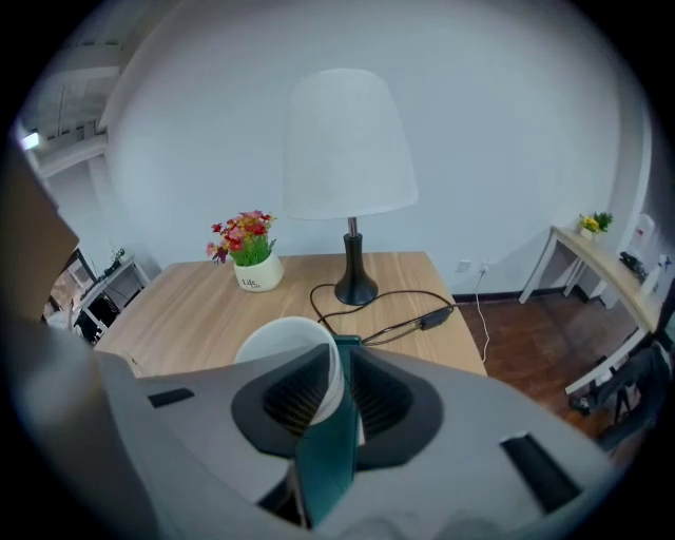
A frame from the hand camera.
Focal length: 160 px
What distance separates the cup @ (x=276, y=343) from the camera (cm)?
Estimated at 13.0 cm.
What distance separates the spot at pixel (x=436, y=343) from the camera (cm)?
Estimated at 22.8 cm.
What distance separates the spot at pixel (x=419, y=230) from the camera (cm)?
Estimated at 82.8 cm.
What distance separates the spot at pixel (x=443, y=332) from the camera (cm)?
Estimated at 23.9 cm.
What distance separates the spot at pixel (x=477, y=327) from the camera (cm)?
Estimated at 90.5 cm.
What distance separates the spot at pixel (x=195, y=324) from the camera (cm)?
Estimated at 30.7 cm.
